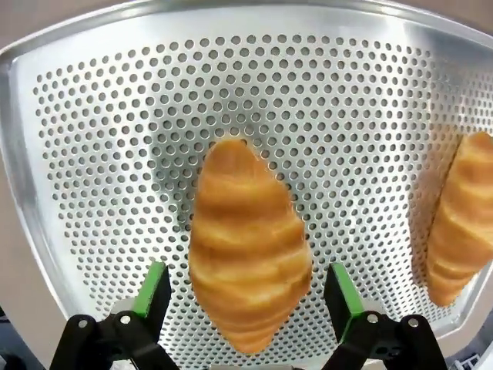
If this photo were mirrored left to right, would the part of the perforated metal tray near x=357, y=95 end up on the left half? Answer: Yes.
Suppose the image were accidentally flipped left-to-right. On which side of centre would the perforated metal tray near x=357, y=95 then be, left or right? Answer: Left.
